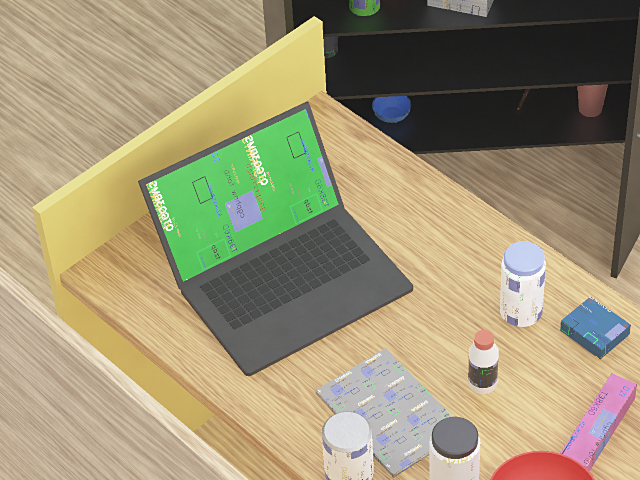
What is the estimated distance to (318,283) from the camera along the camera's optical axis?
3.074 m

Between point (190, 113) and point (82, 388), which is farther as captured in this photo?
point (190, 113)

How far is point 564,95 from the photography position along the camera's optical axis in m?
4.289

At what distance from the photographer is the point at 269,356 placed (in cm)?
297.8

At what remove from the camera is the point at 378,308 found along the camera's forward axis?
304.4 centimetres

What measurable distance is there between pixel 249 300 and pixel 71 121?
4.562 ft

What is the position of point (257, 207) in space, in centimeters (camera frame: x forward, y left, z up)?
(311.2, 10.4, 5.4)

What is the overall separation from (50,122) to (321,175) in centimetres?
132.9

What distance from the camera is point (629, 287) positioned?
12.832ft

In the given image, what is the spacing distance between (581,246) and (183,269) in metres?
1.205

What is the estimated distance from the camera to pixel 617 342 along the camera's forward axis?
297.1 cm

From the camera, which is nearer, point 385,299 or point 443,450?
point 443,450

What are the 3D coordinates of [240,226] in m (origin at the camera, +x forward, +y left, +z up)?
(3.105, 0.132, 0.022)

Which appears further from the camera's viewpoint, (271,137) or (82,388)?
(271,137)

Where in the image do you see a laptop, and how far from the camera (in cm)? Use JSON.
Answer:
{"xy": [268, 242], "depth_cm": 313.5}

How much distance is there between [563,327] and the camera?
298.8cm

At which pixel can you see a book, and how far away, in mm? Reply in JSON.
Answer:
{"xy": [388, 409], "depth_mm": 2901}

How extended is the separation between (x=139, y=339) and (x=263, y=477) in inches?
27.51

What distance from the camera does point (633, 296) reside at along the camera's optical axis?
3.894m
